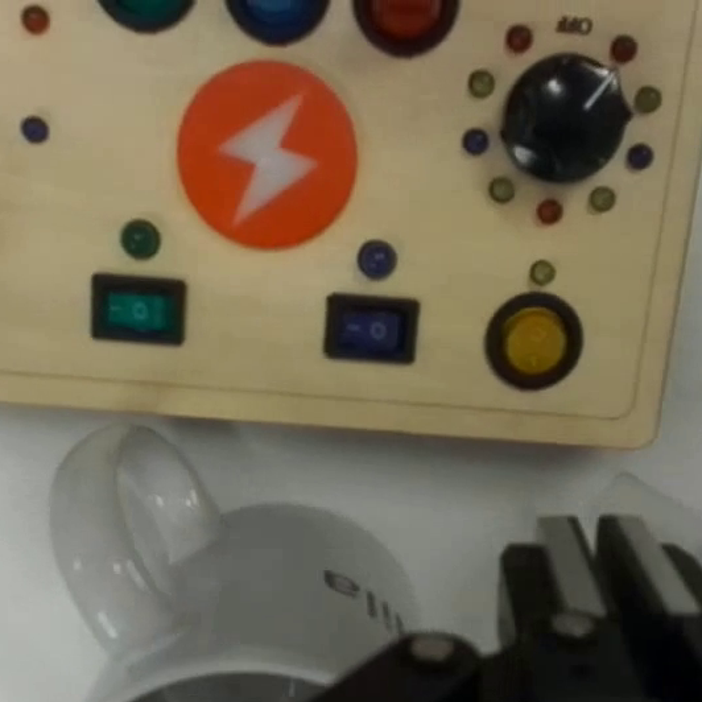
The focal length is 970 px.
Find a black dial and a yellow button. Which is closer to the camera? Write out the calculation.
Black dial: pixel (569, 108), depth ≈ 19.9 cm
Yellow button: pixel (539, 346), depth ≈ 22.7 cm
Depths: 19.9 < 22.7
Closer: black dial
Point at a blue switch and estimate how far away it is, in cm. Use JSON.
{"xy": [370, 329], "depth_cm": 22.3}
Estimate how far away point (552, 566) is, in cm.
15.0
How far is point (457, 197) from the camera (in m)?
0.218
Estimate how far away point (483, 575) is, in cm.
27.1
